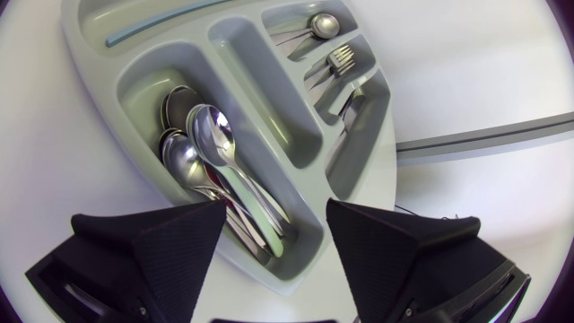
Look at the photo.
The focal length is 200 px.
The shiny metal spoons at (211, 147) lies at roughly 5in from the camera.
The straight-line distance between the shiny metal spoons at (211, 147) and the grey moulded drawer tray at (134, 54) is 3in.
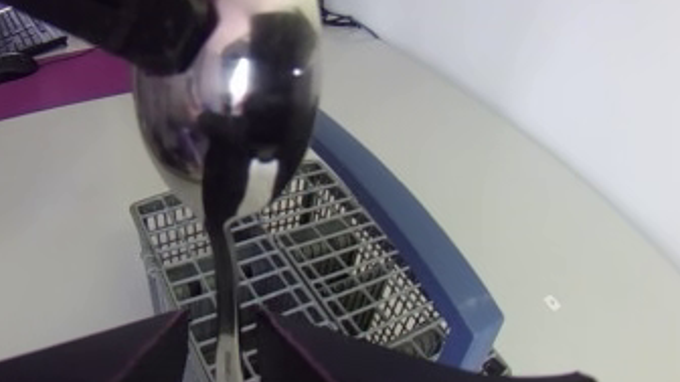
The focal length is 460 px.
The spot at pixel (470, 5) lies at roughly 31in from the camera.
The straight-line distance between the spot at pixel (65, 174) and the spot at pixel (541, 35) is 29in.
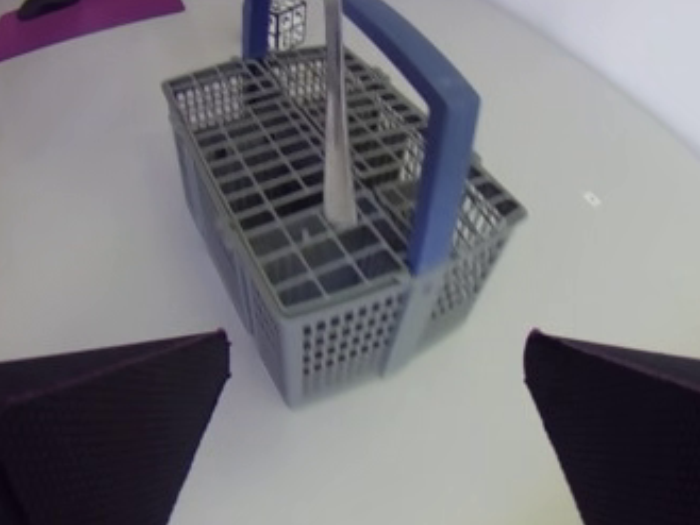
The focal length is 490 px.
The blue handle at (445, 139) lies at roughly 7in from the camera.
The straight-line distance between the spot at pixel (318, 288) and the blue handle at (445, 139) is 3in.
